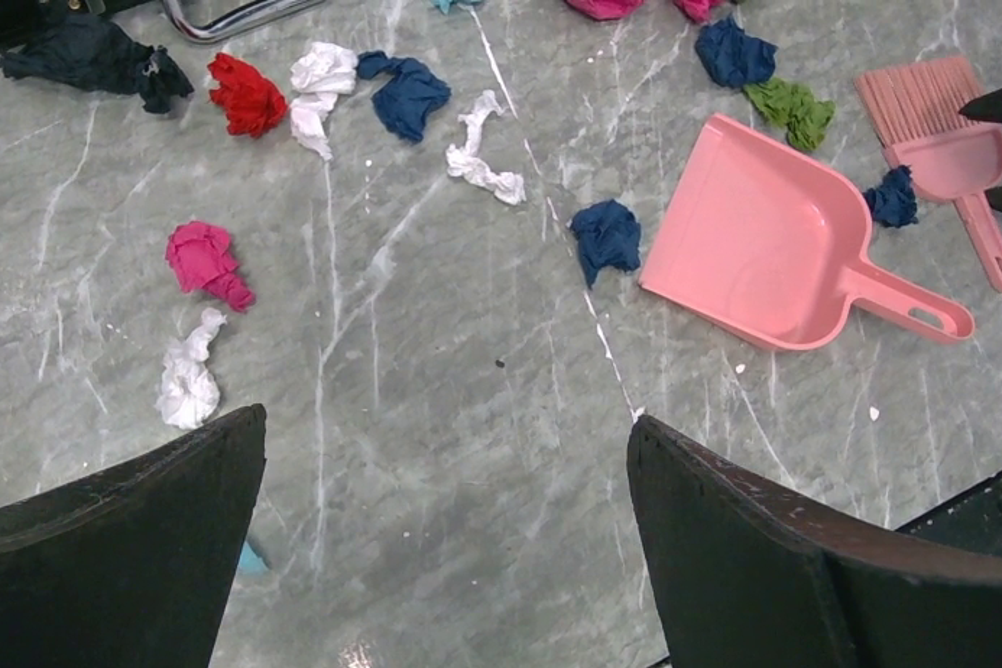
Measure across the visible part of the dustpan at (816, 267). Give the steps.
Actual span ≈ 19.7 cm
Edge pixels: (675, 196), (958, 340)
Apparent span = √((958 − 675)² + (340 − 196)²) = 318 px
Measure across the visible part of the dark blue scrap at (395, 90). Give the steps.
Actual span ≈ 4.1 cm
Edge pixels: (378, 116), (416, 59)
Apparent span = √((416 − 378)² + (116 − 59)²) = 69 px
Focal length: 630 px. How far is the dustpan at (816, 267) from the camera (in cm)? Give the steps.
Depth = focal length × actual span ÷ apparent span = 630 × 19.7 ÷ 318 = 39.0 cm
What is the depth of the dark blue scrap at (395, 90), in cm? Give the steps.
Depth = focal length × actual span ÷ apparent span = 630 × 4.1 ÷ 69 = 37.4 cm
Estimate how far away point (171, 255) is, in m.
0.312
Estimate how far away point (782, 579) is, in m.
0.073
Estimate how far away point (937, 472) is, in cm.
42.2
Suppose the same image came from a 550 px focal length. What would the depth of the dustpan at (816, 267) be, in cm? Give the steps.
Depth = focal length × actual span ÷ apparent span = 550 × 19.7 ÷ 318 = 34.1 cm
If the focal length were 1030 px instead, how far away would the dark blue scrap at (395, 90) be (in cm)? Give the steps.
Depth = focal length × actual span ÷ apparent span = 1030 × 4.1 ÷ 69 = 61.2 cm
